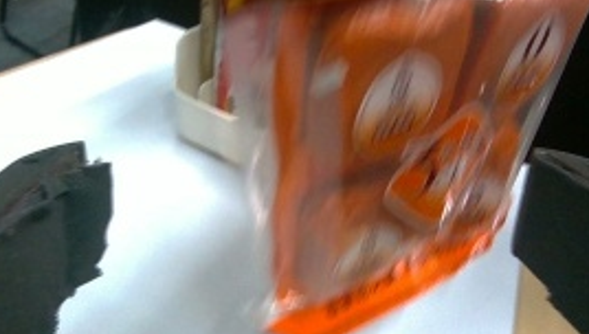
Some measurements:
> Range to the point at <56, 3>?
Around 208.5 cm
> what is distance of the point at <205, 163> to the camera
Around 41.4 cm
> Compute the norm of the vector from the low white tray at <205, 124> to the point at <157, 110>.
Around 8.7 cm
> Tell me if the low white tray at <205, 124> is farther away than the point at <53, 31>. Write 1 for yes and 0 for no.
0
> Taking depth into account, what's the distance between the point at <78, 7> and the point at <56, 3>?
Around 86.4 cm
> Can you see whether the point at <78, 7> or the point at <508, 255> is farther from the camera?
The point at <78, 7>
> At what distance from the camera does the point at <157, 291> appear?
Around 30.0 cm
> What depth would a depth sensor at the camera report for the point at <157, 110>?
Around 46.3 cm
